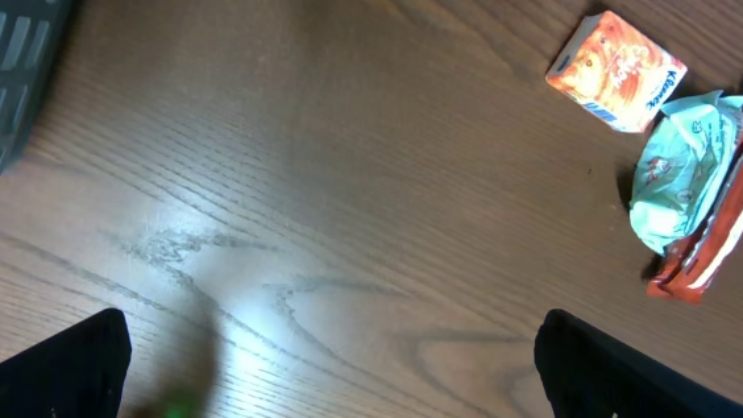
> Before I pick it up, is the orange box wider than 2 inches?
Yes.
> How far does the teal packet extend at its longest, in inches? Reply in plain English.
4.8 inches, roughly.
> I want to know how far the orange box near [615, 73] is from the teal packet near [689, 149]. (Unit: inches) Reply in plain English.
They're about 3.3 inches apart.
